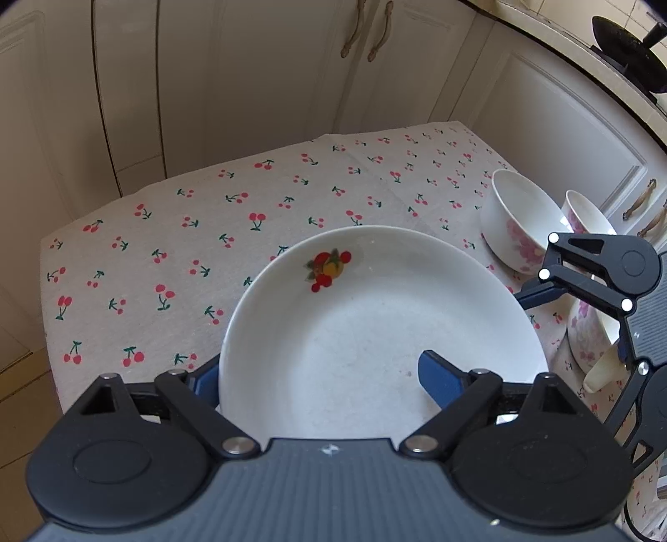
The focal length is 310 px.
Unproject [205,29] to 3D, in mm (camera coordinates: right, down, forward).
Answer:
(-170, -342, 294)

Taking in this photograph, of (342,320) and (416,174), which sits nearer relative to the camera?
(342,320)

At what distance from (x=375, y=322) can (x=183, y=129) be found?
17.11 inches

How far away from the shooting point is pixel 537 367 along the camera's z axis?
14.7 centimetres

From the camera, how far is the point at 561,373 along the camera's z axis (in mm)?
202

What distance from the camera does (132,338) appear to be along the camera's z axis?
0.149 meters

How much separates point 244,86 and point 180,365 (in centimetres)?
45.1

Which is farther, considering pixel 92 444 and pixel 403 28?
pixel 403 28

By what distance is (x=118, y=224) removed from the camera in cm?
18.4

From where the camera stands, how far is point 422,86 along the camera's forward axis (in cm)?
68.0

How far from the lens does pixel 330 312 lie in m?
0.172

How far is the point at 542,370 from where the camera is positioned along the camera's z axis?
0.144m

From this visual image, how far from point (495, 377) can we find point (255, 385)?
99 mm

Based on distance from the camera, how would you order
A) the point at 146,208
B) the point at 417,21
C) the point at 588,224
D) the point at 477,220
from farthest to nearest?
the point at 417,21
the point at 588,224
the point at 477,220
the point at 146,208

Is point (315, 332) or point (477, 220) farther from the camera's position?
point (477, 220)

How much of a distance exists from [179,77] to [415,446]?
1.587ft

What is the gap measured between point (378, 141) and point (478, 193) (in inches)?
5.02

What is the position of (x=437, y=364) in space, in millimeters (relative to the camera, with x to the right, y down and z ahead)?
(47, 37, 128)

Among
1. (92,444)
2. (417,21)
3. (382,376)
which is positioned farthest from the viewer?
(417,21)

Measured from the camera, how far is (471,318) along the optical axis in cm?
18.2

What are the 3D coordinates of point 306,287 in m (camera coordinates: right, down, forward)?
(-0.013, 0.004, 0.165)

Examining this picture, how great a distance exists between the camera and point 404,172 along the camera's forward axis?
0.296 m

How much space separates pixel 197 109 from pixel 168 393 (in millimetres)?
465
